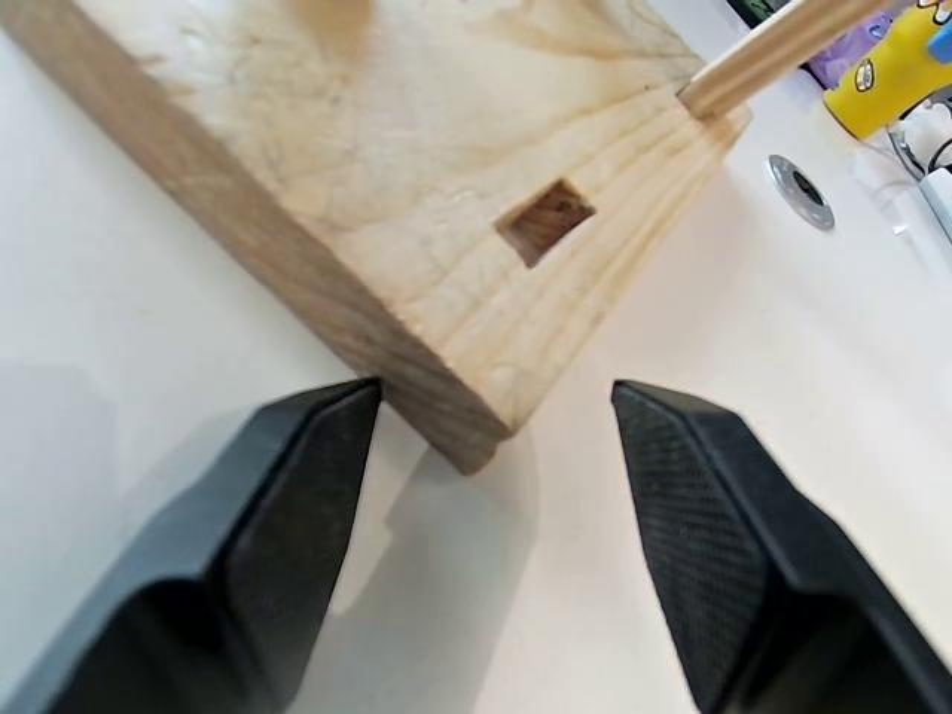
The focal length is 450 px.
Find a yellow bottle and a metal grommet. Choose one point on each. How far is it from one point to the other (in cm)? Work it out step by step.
Yellow bottle: pixel (900, 70), depth ≈ 42.3 cm
Metal grommet: pixel (792, 182), depth ≈ 27.8 cm
Offset across the image ≈ 27.8 cm
Depth offset = 42.3 − 27.8 = 14.5 cm
Distance = √(offset across the image² + depth offset²) = √(27.8² + 14.5²) = 31.4 cm
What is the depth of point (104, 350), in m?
0.081
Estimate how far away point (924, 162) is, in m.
0.602
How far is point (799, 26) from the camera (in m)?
0.136
